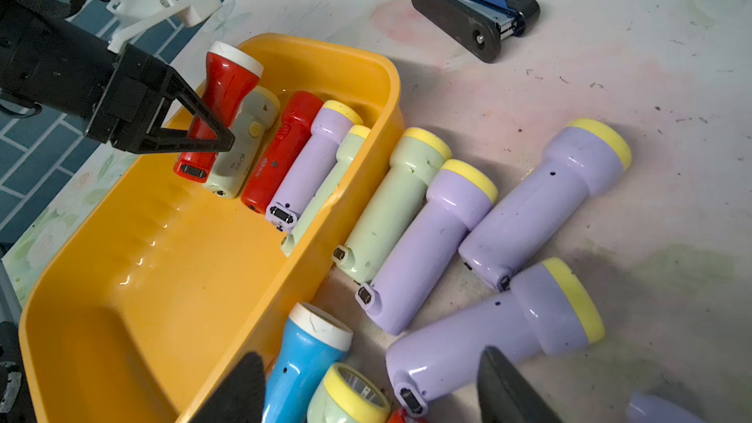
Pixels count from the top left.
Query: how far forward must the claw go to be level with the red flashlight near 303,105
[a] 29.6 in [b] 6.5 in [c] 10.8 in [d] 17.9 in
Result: [c]
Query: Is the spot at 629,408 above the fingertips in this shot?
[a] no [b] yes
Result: [a]
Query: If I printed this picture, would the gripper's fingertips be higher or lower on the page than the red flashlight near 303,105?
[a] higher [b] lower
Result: [b]
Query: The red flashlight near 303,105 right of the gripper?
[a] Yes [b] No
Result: [b]
